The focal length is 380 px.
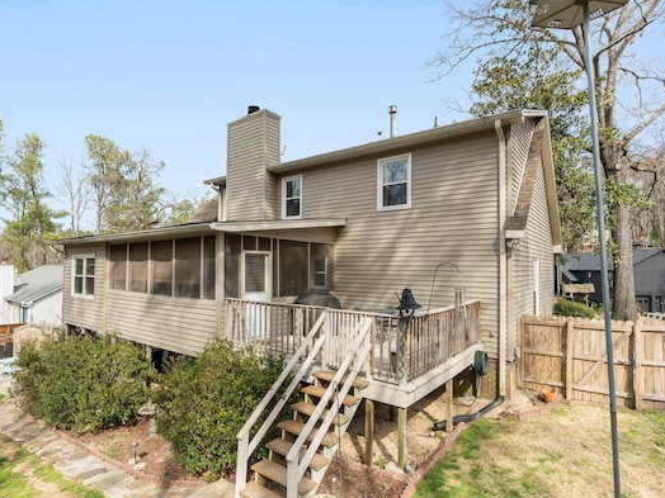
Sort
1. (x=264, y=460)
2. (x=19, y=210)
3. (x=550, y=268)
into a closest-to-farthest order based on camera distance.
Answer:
(x=264, y=460) → (x=550, y=268) → (x=19, y=210)

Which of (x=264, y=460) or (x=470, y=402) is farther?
(x=470, y=402)

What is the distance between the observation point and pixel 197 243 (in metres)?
8.43

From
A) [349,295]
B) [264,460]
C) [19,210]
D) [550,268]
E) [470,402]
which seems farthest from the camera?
[19,210]

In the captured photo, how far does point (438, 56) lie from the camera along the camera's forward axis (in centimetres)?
1639

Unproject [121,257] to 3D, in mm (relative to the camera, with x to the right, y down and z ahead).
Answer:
(-6150, 255, 10773)

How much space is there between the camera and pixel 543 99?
15651 mm

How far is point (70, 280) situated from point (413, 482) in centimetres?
1309

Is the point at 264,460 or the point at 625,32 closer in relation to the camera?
the point at 264,460

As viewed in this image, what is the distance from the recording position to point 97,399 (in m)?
7.39

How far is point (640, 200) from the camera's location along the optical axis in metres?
14.1

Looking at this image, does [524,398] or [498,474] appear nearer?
[498,474]

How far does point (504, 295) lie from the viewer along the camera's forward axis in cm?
829

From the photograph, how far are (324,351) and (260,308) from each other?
181 cm

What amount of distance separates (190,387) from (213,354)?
643mm

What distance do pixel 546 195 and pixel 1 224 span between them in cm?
3329

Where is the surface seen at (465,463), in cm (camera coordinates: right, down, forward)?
(209, 340, 613)

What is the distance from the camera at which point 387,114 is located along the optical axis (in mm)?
11919

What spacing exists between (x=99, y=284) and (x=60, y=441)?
5.31 metres

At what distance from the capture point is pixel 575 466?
5999 millimetres

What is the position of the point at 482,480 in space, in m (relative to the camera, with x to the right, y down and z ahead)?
(2.17, 3.37, 5.61)

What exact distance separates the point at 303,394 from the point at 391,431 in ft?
6.68

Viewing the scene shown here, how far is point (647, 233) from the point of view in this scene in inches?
1989
